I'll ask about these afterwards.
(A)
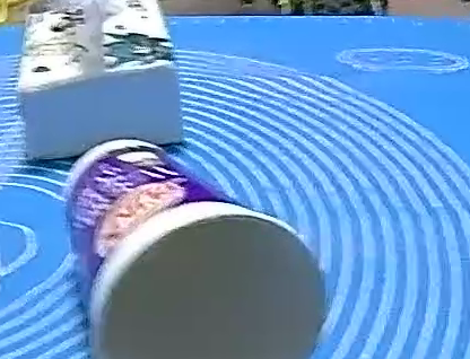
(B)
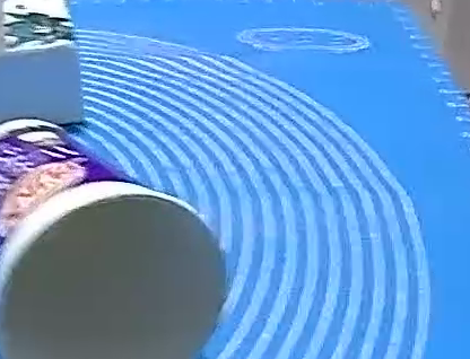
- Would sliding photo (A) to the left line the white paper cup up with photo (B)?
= yes
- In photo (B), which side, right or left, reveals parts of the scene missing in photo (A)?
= right
